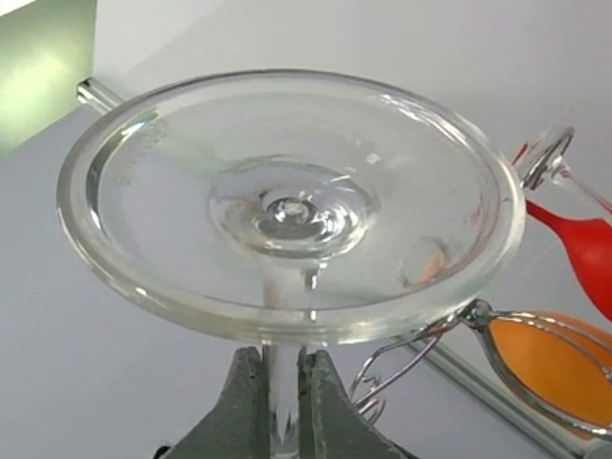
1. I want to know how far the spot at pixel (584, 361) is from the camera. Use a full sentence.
From the look of it, the spot at pixel (584, 361) is 49.0 centimetres from the camera.
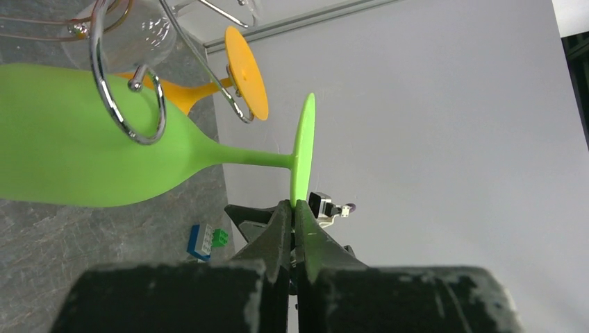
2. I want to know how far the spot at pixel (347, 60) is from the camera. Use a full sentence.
From the look of it, the spot at pixel (347, 60) is 84.9 centimetres from the camera.
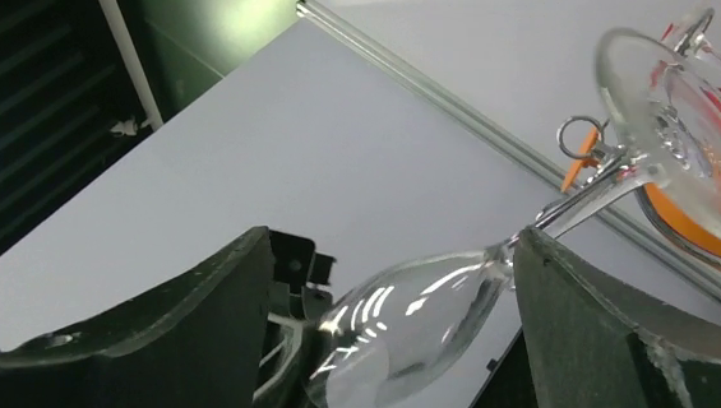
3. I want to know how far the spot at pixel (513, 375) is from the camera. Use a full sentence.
From the look of it, the spot at pixel (513, 375) is 77.7 centimetres from the camera.
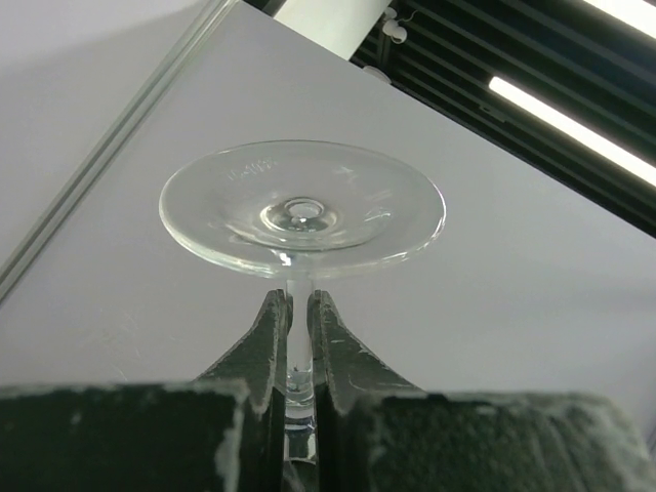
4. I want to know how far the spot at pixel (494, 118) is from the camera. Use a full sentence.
From the look of it, the spot at pixel (494, 118) is 261.7 centimetres from the camera.
